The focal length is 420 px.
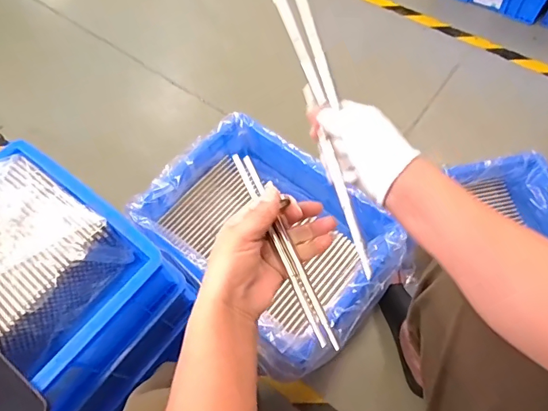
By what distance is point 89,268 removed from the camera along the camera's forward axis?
56.0 centimetres

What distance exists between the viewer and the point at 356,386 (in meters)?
0.813

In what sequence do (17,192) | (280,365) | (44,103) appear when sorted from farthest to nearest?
(44,103), (280,365), (17,192)

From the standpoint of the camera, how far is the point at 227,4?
128.7 cm

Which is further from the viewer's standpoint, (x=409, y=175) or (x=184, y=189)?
(x=184, y=189)

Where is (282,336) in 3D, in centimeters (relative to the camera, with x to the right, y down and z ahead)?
(1.3, 19.9, 64.2)

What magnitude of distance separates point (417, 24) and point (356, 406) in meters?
1.018

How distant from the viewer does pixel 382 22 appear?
124.0 centimetres

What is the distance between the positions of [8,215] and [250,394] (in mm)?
419

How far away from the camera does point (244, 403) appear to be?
33.7 centimetres

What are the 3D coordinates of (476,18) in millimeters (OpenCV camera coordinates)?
(637, -590, 1284)

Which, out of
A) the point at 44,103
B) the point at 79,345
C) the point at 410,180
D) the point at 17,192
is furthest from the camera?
the point at 44,103

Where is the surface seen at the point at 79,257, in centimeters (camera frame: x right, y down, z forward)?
(-24.1, 6.4, 52.8)

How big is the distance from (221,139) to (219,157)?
37 millimetres

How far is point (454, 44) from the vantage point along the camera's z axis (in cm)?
115.9

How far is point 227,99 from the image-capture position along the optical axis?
1248mm

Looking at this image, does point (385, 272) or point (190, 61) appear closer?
point (385, 272)

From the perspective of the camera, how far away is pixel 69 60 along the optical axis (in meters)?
1.146

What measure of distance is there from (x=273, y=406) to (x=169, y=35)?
107.0cm

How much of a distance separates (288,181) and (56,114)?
659mm

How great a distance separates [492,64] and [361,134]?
0.949 meters

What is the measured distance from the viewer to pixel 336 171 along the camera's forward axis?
0.410 metres

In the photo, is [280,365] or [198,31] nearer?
[280,365]
